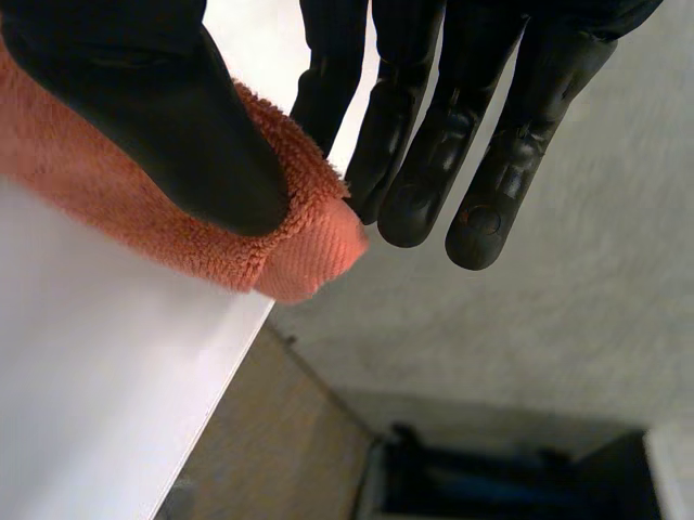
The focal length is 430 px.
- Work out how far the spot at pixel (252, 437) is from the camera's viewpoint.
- 112.5 cm
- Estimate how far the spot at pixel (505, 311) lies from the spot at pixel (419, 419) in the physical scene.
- 57.8 cm
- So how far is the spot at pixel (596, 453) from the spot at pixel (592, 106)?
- 98.1 cm
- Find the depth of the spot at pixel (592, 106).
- 59.3 cm
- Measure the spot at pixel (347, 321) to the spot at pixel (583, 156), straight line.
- 65.5 cm
